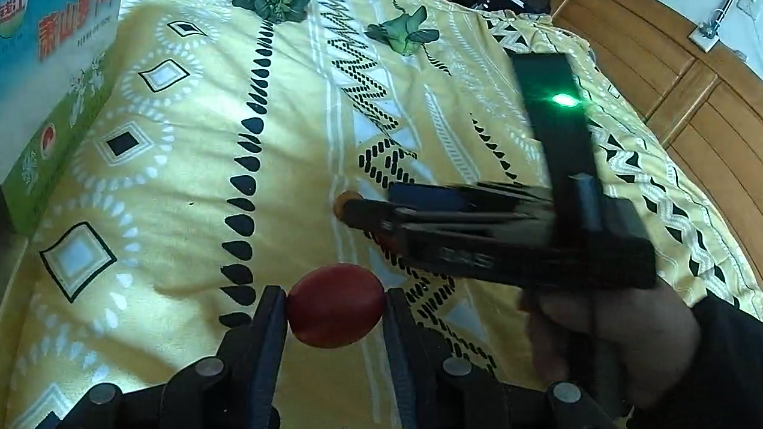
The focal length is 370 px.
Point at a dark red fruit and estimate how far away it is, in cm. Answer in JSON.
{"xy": [338, 302], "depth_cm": 10.8}
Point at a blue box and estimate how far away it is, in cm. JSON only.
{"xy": [51, 25], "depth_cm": 12.3}
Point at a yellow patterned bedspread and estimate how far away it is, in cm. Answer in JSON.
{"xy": [197, 193], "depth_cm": 21.8}
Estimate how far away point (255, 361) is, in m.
0.080
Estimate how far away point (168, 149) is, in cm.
22.6
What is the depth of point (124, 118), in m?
0.233
